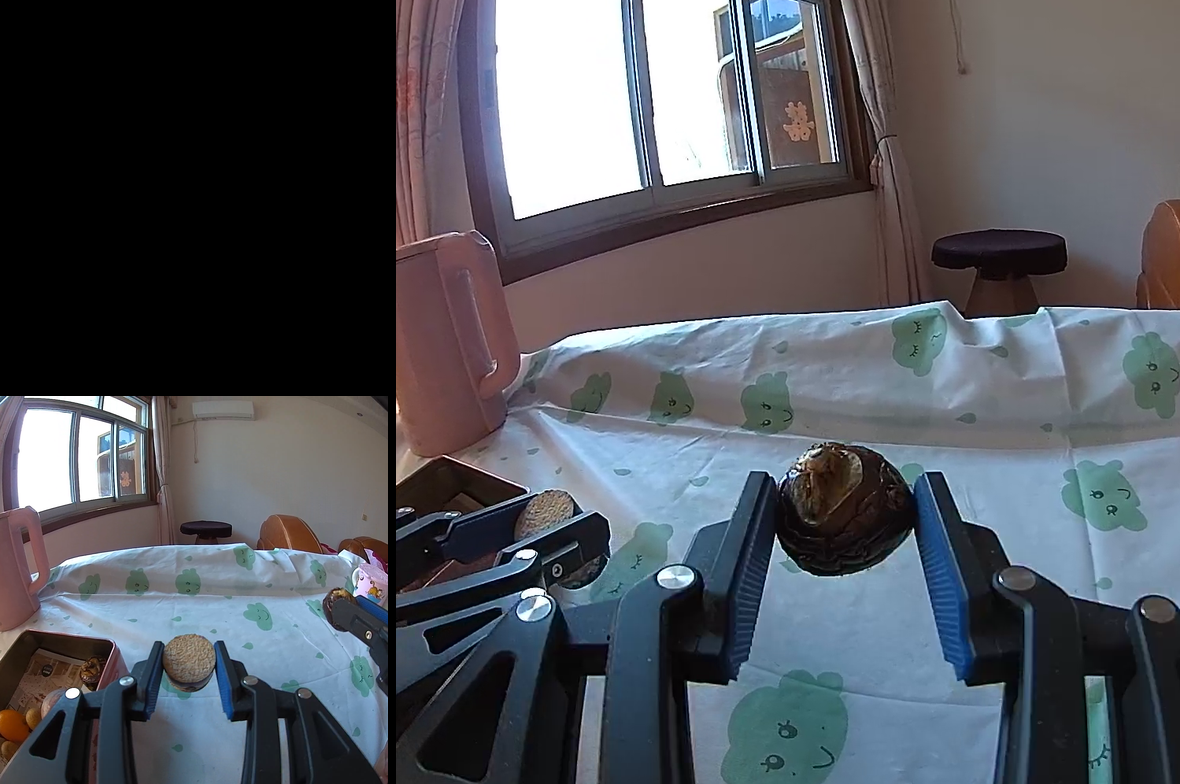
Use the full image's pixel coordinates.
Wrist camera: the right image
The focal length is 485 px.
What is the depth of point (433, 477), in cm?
26.7
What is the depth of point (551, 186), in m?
1.152
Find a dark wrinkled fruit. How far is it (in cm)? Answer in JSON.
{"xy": [841, 512], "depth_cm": 11.1}
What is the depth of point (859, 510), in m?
0.112
